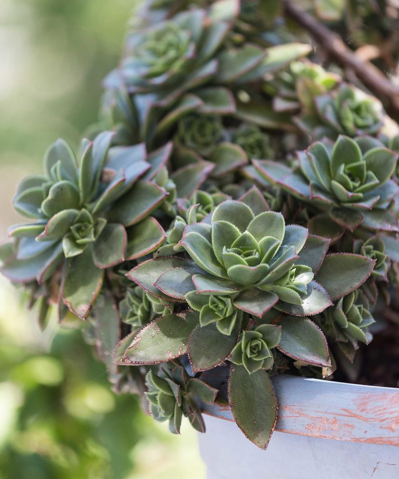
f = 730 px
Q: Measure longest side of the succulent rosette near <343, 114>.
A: 6.0 cm
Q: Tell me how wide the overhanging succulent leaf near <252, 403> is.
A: 2.3 cm
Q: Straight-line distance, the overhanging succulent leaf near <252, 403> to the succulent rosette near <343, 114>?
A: 21.8 cm
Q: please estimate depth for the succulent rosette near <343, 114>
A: 49.3 cm
